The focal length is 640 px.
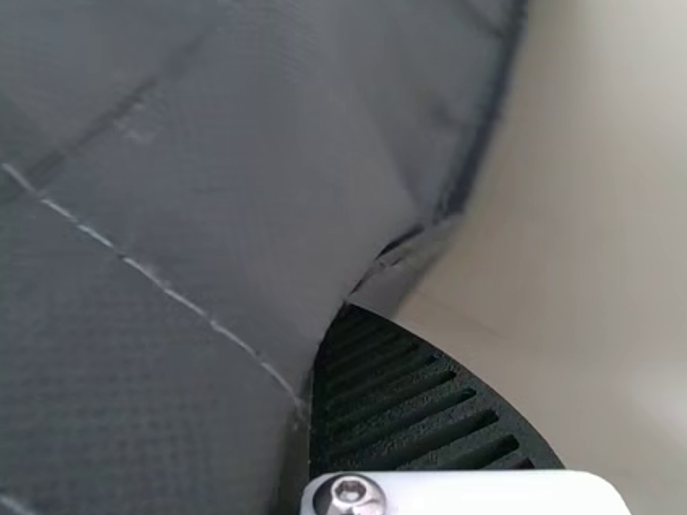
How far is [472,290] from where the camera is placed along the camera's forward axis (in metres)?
0.28

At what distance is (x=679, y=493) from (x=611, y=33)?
203 mm

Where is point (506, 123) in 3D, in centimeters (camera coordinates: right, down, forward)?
(7.9, -6.5, 31.3)

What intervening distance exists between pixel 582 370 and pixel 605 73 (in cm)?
13.8

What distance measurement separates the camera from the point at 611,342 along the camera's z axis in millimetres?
234

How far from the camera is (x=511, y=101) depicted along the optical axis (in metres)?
0.32

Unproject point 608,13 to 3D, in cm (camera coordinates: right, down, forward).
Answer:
(12.5, -11.5, 30.3)

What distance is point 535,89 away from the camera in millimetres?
310

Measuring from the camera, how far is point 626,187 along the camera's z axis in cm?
25.8

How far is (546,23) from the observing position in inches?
12.81

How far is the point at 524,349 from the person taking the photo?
0.834ft

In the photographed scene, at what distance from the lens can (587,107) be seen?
0.941 feet

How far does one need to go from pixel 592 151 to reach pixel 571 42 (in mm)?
68

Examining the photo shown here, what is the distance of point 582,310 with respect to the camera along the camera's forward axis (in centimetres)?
24.6

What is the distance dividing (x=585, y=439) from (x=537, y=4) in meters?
0.23

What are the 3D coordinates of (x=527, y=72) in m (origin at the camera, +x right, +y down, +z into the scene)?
(0.091, -0.092, 0.320)

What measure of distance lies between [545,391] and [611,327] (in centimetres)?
3.4
